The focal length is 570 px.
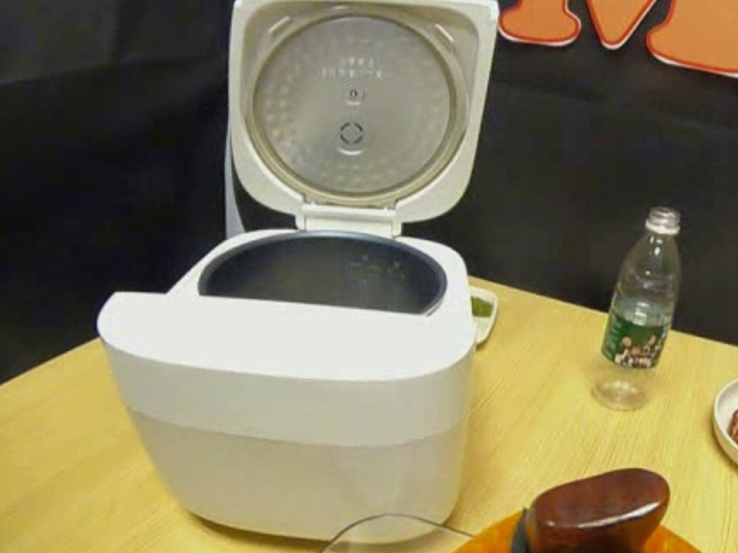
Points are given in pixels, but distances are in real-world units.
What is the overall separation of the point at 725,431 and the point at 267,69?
1.811 ft

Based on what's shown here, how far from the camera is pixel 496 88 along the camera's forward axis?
0.71 metres

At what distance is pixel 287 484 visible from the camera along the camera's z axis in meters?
0.32

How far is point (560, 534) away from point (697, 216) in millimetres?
650

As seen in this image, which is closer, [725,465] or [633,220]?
[725,465]

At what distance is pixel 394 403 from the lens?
0.911 ft

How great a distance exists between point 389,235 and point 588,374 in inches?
10.95

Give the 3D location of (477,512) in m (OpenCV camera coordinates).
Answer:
(0.071, 0.205, 0.383)

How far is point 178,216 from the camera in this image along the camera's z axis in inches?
43.06

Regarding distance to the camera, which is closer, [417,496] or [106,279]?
[417,496]

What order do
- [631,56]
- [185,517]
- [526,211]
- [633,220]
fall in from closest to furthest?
[185,517] → [631,56] → [633,220] → [526,211]

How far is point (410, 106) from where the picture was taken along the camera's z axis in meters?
0.45

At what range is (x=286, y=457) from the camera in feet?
1.00

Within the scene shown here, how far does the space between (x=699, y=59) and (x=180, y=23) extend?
0.91 metres

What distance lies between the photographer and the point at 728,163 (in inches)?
21.87

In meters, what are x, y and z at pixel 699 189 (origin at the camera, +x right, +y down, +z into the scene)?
(0.405, -0.128, 0.589)

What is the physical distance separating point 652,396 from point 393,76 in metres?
0.44

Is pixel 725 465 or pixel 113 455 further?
pixel 113 455

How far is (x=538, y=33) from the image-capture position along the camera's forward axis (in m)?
0.64

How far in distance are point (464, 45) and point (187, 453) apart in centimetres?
39.0

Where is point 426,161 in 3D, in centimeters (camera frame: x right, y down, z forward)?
(4.7, -11.5, 48.1)

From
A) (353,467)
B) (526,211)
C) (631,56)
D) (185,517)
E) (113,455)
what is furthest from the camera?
(526,211)

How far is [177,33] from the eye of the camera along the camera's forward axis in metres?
0.93
